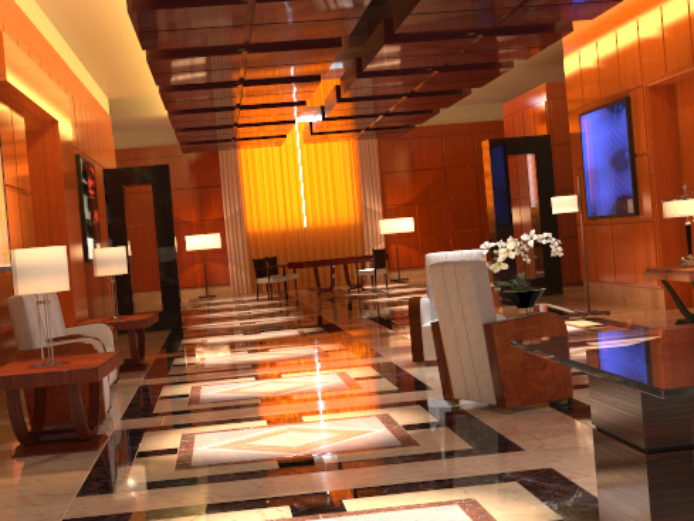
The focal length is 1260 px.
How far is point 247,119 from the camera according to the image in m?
21.2

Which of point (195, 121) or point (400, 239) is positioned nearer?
point (195, 121)

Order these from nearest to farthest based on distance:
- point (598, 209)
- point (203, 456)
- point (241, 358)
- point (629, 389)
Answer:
1. point (629, 389)
2. point (203, 456)
3. point (241, 358)
4. point (598, 209)

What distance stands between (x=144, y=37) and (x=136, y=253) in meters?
18.5

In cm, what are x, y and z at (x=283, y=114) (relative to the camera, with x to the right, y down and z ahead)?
(-106, -242, 2082)

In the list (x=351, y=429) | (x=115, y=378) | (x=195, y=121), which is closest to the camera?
(x=351, y=429)

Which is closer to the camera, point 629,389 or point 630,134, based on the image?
point 629,389

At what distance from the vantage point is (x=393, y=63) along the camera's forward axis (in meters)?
15.7

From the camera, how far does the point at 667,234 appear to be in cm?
1479

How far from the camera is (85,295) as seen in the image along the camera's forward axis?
15.3 m

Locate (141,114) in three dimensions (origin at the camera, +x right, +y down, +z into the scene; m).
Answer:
(-4.43, -3.15, 27.12)

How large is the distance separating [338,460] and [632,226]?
31.9 feet

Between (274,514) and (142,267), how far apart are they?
25385mm

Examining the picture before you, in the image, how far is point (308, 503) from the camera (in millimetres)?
5643

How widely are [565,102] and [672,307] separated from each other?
296 inches

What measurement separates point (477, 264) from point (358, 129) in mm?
18093

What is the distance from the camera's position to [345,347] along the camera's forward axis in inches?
531

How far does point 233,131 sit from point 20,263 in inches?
628

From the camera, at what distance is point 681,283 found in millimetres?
14808

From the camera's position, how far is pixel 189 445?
763 centimetres

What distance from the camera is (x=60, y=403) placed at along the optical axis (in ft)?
28.8

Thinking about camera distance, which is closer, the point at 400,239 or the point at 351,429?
the point at 351,429

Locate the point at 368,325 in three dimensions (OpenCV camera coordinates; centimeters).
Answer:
(28, 85, 1633)
